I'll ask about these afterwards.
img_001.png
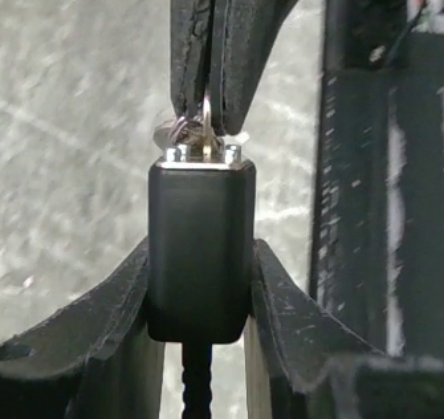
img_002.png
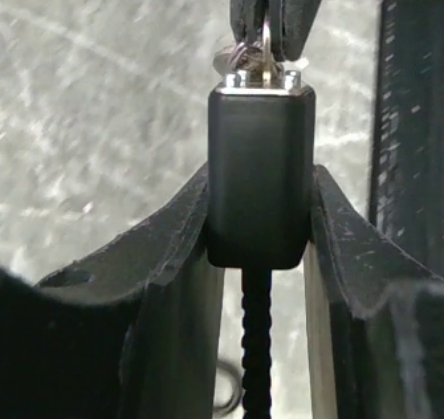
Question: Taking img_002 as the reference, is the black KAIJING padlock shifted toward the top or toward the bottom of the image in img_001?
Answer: Toward the bottom

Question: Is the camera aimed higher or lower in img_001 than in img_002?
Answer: Higher

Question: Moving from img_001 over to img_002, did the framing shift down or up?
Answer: Down

